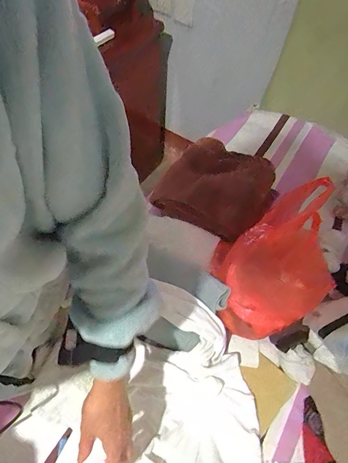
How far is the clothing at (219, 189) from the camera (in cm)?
75.7
